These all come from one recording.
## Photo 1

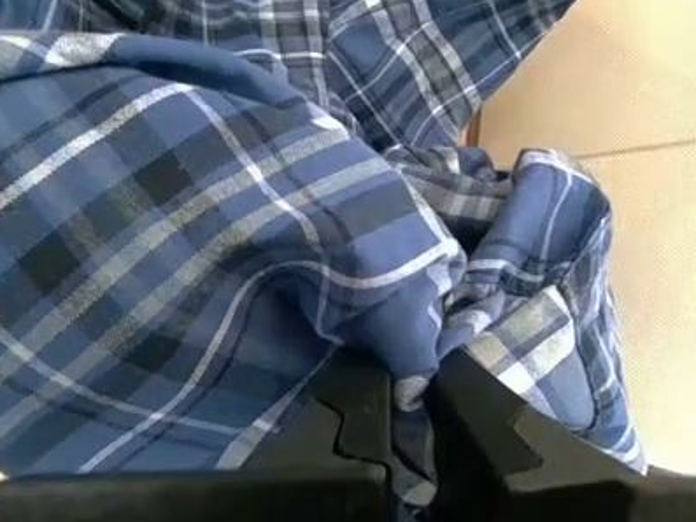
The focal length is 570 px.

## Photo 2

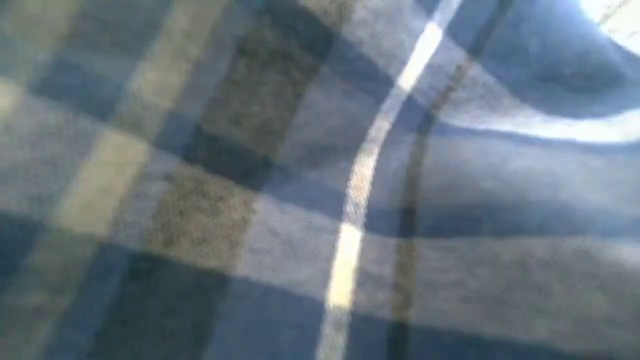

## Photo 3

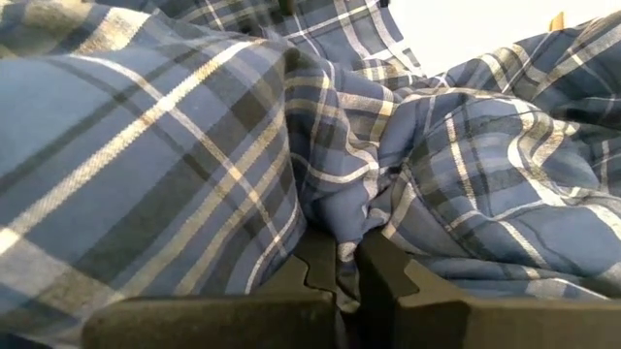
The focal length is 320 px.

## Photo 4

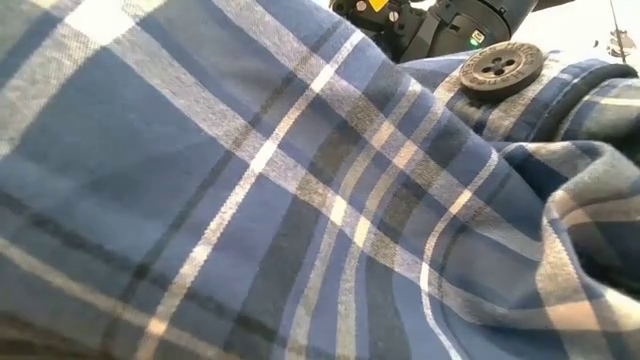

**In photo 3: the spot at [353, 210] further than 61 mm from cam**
Yes

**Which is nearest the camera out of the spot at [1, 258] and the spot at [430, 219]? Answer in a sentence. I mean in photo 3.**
The spot at [1, 258] sits closer.

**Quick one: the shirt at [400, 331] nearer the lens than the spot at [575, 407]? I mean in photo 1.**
Yes

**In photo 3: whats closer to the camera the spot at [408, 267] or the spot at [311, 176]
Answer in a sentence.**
The closer one is the spot at [408, 267].

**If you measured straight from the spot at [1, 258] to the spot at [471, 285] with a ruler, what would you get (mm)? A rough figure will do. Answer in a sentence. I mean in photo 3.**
It comes to 102 mm.

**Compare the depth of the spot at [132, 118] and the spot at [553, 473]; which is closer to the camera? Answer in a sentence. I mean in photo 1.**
The spot at [553, 473] is closest.

